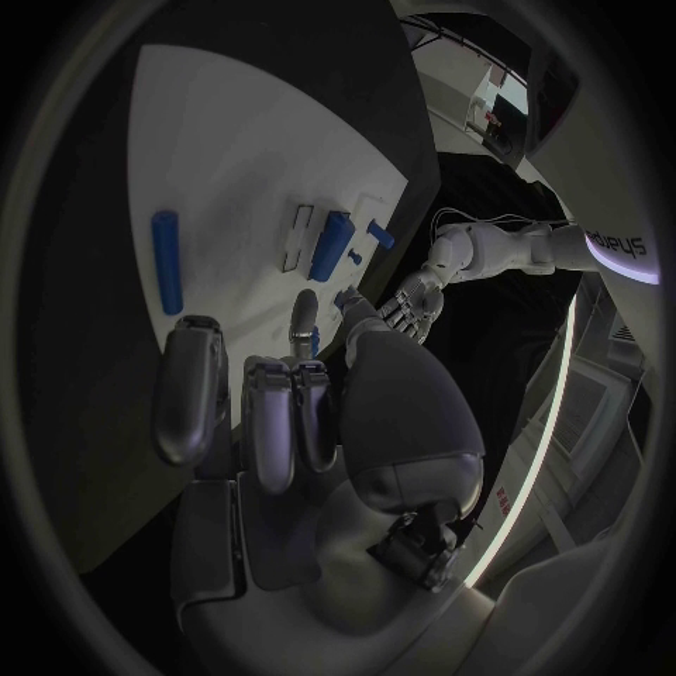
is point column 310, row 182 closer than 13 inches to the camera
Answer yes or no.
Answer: Yes
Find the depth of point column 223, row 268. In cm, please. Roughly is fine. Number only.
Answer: 13
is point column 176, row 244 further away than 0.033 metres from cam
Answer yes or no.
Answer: Yes
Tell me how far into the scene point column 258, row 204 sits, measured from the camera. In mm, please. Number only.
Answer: 119
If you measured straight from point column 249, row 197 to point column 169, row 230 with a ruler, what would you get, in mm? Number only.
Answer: 60
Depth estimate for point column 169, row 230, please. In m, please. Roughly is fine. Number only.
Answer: 0.07
